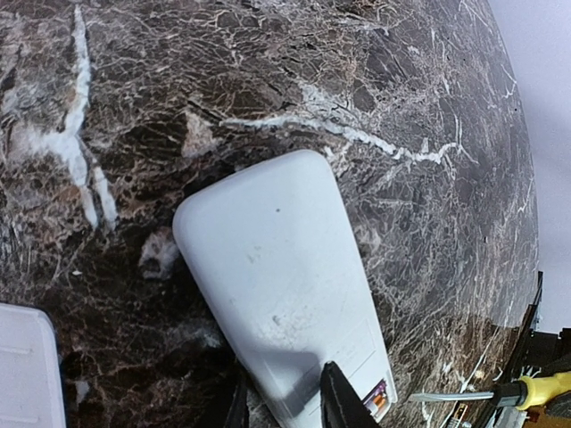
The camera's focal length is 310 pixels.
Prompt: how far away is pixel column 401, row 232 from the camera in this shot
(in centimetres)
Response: 14.9 cm

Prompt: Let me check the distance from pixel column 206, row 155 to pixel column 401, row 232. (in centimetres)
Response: 10.7 cm

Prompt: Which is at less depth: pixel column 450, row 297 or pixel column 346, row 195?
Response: Pixel column 346, row 195

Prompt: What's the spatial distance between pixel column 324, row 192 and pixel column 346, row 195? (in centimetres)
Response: 3.6 cm

